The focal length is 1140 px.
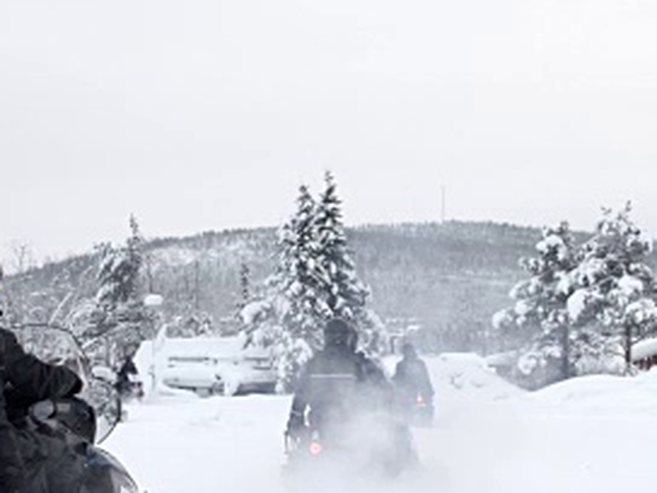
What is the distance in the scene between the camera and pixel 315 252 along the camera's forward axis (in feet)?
179

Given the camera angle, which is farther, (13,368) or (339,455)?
(339,455)

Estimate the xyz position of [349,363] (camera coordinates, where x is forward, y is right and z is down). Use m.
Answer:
(11.66, 0.21, 1.20)

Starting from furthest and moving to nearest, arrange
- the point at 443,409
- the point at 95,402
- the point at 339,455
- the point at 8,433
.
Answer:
1. the point at 443,409
2. the point at 339,455
3. the point at 95,402
4. the point at 8,433

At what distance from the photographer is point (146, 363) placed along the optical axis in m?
66.3

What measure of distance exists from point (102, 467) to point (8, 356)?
38.9 inches

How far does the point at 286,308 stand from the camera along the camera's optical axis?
55.0 metres

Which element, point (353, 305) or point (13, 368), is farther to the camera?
point (353, 305)

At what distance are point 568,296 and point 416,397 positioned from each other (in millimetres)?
40470

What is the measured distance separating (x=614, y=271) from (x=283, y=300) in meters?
16.2

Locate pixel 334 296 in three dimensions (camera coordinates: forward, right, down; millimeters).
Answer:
(54598, 307, 2379)

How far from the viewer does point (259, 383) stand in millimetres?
60407

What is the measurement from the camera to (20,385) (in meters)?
5.98

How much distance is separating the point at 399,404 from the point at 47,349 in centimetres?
555

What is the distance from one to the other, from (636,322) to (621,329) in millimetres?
1490

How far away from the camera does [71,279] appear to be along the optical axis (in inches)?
3176

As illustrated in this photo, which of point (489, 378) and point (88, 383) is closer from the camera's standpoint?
point (88, 383)

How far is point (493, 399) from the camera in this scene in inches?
1203

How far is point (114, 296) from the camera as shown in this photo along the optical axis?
233ft

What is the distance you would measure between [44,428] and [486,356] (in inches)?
2409

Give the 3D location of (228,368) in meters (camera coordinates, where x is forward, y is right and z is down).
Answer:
(64.98, -5.65, 6.93)

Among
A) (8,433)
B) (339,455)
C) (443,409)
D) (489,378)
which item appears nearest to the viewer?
(8,433)

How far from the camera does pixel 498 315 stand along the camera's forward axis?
2305 inches
